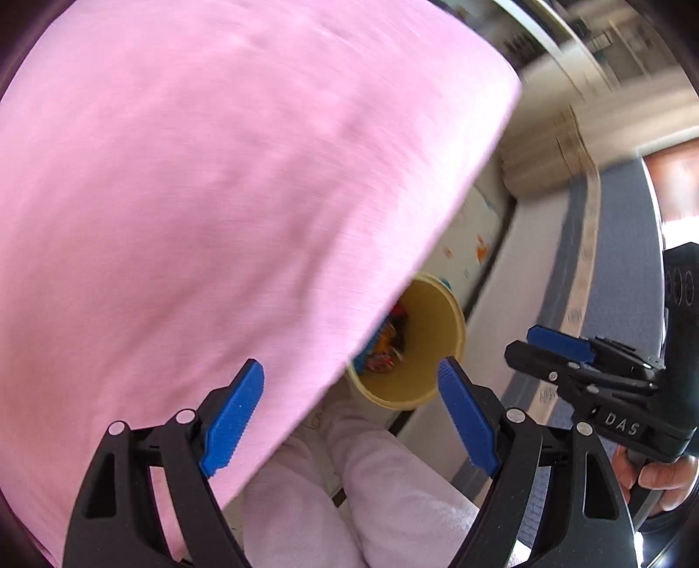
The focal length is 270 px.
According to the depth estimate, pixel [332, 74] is 20.9 cm from the camera.
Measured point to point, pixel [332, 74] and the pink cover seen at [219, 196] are 17.4 cm apart.
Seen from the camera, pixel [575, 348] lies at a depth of 10.9 cm.
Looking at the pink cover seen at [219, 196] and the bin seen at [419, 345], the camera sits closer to the pink cover.
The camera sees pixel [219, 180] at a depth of 18.1 cm.
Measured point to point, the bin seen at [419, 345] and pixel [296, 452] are 41.4 cm apart.
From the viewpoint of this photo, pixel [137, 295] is 15.8 cm away.
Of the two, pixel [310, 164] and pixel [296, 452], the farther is pixel [296, 452].
